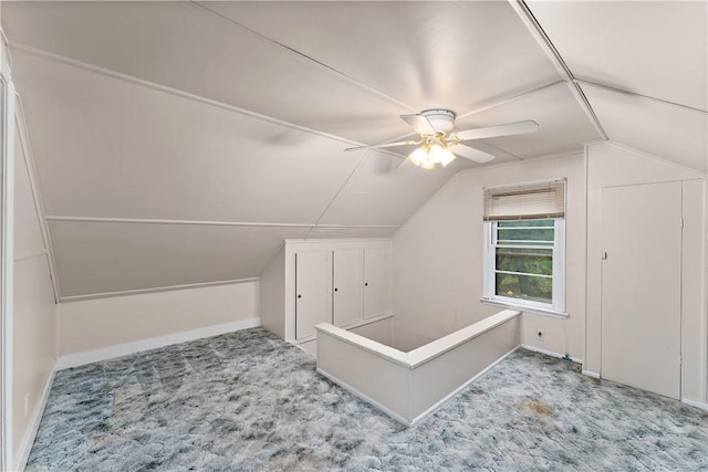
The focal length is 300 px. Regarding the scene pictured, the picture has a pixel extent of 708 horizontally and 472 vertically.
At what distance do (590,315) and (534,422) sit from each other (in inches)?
53.0

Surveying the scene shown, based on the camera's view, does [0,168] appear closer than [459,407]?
Yes

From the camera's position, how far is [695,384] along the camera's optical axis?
2381 mm

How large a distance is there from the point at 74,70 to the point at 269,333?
11.0 ft

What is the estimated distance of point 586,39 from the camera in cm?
116

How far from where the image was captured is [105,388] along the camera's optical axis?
8.68ft

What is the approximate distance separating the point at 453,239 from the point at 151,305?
3.88m

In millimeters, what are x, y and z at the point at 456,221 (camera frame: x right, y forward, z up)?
(1401, 4121, 197)

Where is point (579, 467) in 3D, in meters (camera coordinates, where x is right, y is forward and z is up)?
(1.33, 1.78, -1.36)

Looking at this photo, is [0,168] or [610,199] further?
[610,199]

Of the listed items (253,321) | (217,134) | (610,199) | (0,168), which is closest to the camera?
(0,168)

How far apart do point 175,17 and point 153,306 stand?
3310mm

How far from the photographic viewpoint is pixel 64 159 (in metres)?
1.98

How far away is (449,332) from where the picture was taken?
4242 millimetres

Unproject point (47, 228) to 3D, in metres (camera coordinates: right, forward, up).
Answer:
(-2.40, 2.36, 0.06)

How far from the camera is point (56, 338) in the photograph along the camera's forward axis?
2.96m

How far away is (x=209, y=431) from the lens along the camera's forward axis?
209 centimetres

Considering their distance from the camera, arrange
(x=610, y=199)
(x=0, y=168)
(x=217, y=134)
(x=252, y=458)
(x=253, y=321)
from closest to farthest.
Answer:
(x=0, y=168) < (x=252, y=458) < (x=217, y=134) < (x=610, y=199) < (x=253, y=321)

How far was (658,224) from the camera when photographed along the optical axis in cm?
254

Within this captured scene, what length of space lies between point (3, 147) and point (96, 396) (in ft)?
7.24

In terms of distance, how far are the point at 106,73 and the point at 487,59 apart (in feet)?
6.58

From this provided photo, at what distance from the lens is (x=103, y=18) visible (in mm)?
1266

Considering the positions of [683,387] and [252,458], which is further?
[683,387]
